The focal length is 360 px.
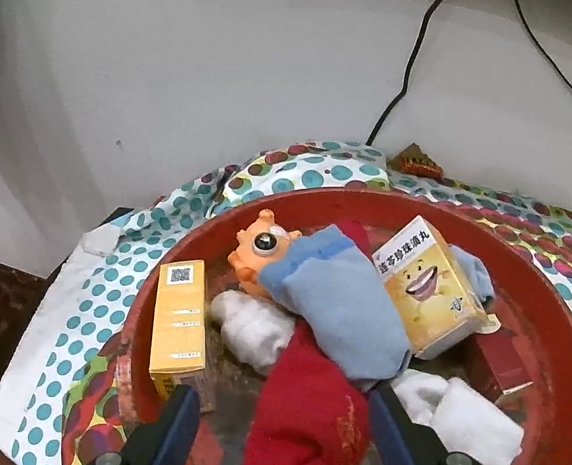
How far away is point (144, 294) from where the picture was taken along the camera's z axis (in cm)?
22.7

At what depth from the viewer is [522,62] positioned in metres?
0.34

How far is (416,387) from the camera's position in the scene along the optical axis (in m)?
0.17

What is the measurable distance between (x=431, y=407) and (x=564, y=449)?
4.23 inches

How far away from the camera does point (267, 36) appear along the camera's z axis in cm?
43.5

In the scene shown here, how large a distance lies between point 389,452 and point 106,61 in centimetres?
66.3

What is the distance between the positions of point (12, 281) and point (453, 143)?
1.44 metres

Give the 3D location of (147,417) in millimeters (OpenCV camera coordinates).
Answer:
(-77, 99, 166)

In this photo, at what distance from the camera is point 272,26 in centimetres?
42.4

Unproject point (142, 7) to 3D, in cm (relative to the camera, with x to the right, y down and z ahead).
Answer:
(-21.6, -36.3, 44.5)

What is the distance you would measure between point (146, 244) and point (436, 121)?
491mm

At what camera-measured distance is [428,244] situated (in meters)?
0.23

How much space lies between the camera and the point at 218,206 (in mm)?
412

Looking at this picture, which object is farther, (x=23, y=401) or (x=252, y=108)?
(x=252, y=108)

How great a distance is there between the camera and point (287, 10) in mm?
405

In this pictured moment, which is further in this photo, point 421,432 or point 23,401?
point 23,401

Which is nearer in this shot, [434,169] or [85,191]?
[434,169]
